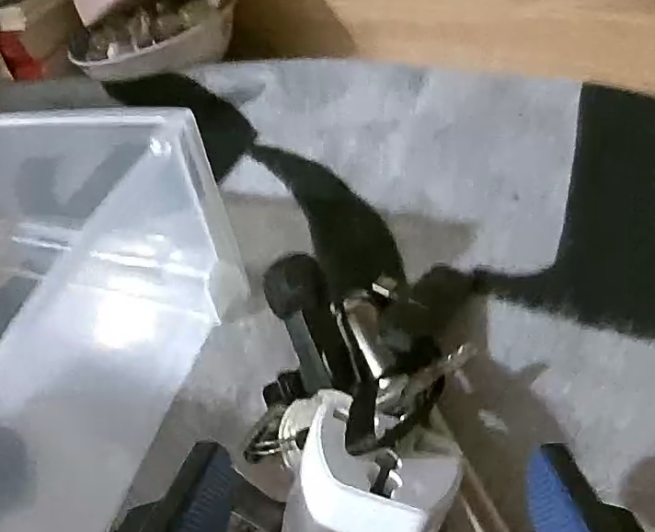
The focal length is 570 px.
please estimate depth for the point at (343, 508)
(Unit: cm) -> 10.2
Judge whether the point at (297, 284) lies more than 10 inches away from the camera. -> no
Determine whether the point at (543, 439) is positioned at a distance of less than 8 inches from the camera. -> yes
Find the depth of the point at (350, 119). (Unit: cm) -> 27.0
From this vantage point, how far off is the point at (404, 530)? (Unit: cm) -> 9.9
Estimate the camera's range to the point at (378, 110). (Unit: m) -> 0.271
